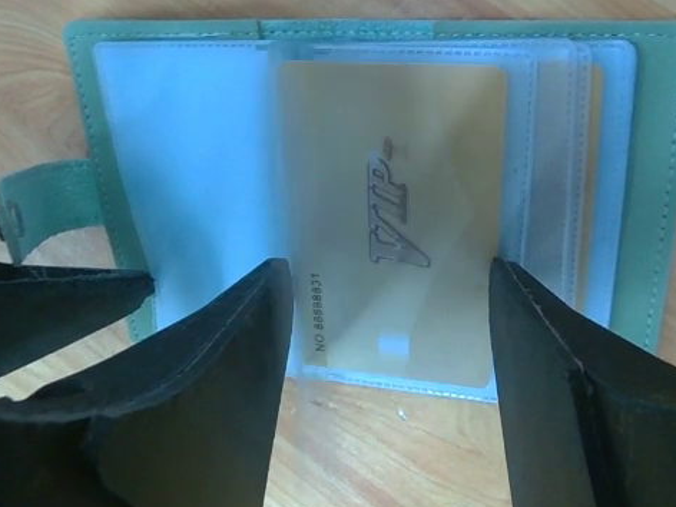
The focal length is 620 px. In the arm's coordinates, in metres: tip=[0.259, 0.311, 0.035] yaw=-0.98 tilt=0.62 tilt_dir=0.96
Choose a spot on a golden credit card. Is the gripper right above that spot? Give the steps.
Golden credit card: at (403, 205)
Where the gripper would land: (380, 251)
Error right in the image ≈ 0.006 m
Error up in the image ≈ 0.014 m
Image right, in the arm's axes = (cos(yaw), sin(yaw)) = (cos(-0.98), sin(-0.98)) = (0.557, -0.830)
Image up, in the arm's axes = (-sin(yaw), cos(yaw)) = (0.830, 0.557)
Move = error right × image right + error up × image up = 0.006 × (0.557, -0.830) + 0.014 × (0.830, 0.557) = (0.015, 0.003) m
Goal = tip + move = (0.259, 0.311) + (0.015, 0.003) = (0.274, 0.314) m
Length of the move = √(0.015² + 0.003²) = 0.015 m
Lined up (within 0.02 m)? 0.015 < 0.02, so yes
